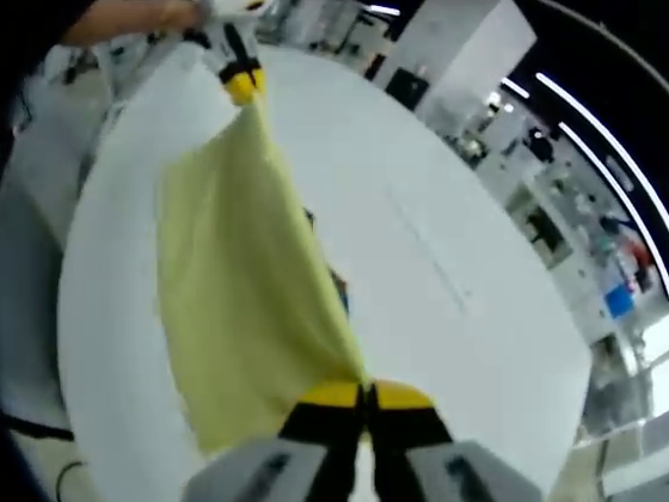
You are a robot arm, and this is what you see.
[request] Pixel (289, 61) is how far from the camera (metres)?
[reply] 1.02
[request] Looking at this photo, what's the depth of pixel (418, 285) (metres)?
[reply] 0.37
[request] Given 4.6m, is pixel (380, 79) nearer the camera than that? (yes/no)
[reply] Yes
